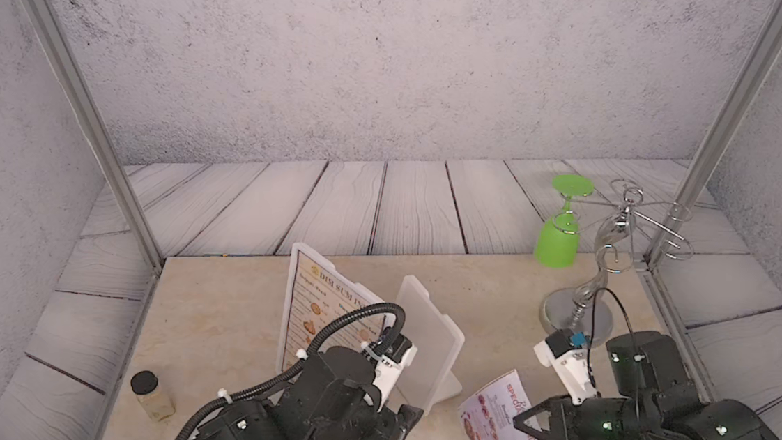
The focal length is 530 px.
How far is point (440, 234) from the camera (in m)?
1.223
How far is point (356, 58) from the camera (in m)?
0.927
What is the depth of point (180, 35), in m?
0.891
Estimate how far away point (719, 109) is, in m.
0.985
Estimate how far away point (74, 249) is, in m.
0.952
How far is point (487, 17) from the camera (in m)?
0.875
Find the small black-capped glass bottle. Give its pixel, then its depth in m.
(144, 383), 0.910 m
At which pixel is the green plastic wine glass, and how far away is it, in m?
(557, 238), 1.024 m
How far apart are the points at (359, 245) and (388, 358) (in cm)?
68.6
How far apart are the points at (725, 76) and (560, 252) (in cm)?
41.3
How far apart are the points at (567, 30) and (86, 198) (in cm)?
91.9
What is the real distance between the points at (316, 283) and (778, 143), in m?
0.813
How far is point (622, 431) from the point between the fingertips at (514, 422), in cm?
15.0
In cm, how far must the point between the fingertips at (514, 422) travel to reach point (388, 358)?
23.2
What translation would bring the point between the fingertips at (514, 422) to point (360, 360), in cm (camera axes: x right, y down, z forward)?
-20.2, -10.5, -17.0
